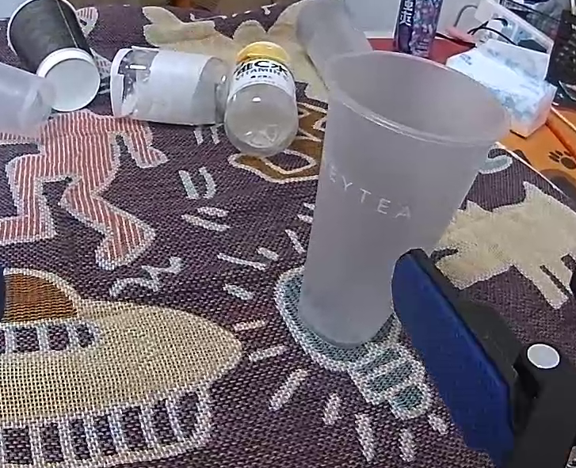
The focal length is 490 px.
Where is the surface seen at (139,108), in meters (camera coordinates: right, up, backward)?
(-0.131, 0.109, -0.407)

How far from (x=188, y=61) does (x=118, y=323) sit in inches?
9.73

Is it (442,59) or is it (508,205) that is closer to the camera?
(508,205)

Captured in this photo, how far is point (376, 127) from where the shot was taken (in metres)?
0.18

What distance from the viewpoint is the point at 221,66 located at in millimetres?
417

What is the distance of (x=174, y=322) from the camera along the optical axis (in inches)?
10.68

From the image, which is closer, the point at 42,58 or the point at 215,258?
the point at 215,258

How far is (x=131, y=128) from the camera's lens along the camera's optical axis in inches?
16.47

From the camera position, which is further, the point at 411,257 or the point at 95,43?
the point at 95,43

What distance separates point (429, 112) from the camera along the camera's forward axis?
0.23 m

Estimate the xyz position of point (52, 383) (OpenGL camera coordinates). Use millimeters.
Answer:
(-113, -82, -219)

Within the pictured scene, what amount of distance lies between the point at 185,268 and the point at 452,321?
0.23 metres

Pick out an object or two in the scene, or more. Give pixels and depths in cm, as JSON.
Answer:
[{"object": "cup", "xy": [395, 199], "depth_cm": 19.8}, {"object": "bottle", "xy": [261, 100], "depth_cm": 38.8}]

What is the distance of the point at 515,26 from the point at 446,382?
90.0 centimetres

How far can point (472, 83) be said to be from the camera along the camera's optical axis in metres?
0.22

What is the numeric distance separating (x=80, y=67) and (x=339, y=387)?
13.68 inches

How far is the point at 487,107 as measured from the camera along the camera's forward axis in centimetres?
21.1

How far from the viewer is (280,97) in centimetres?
39.2
